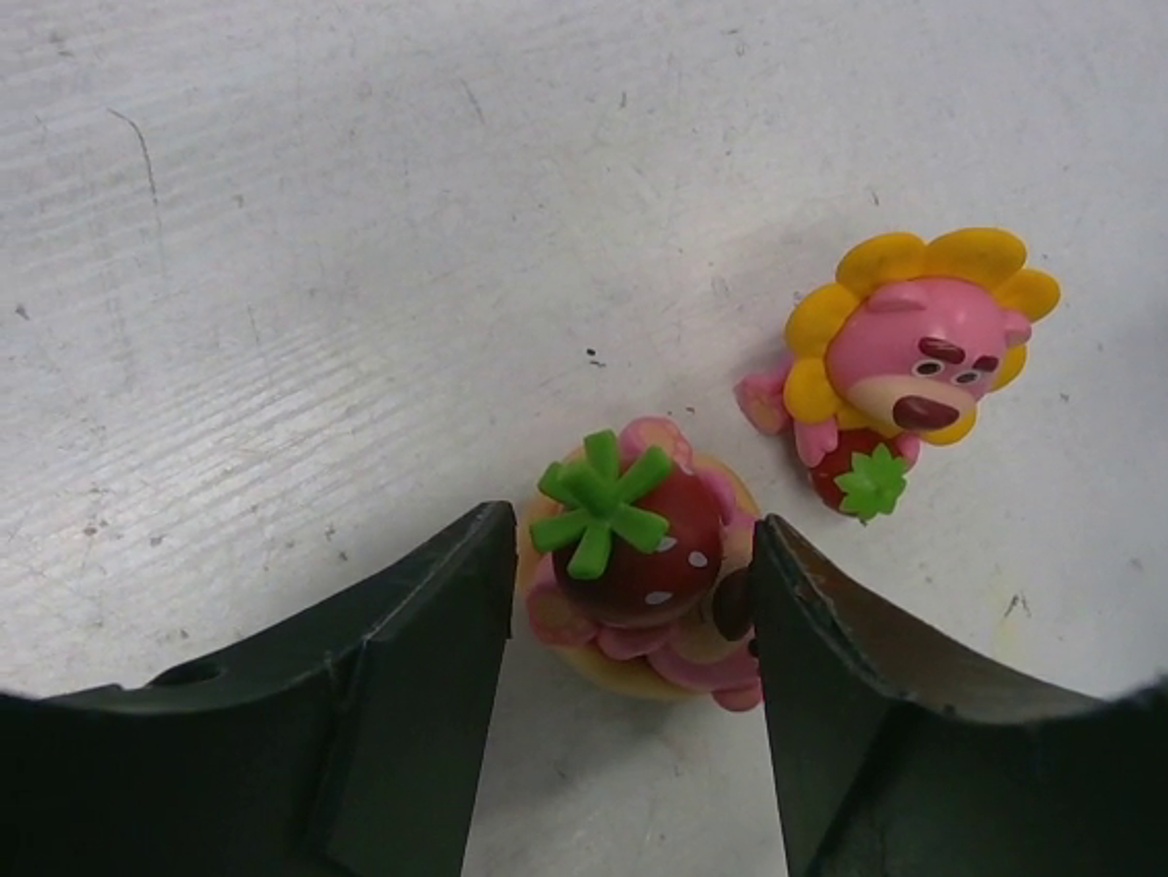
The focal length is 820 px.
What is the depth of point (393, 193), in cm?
17.6
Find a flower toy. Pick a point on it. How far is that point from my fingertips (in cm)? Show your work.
Where the fingertips would meet: at (629, 529), depth ~ 14.9 cm
Flower toy: at (916, 331), depth ~ 15.5 cm
Forward = object depth - fingertip depth = 15.5 - 14.9 = 0.6 cm
Right of the fingertips ~ 5.5 cm
Down from the fingertips ~ -3.7 cm
Total distance = sqrt(forward**2 + right**2 + down**2) = sqrt(0.6**2 + 5.5**2 + (-3.7)**2) = 6.7 cm
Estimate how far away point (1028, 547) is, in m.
0.222
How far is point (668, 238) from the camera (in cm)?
19.6
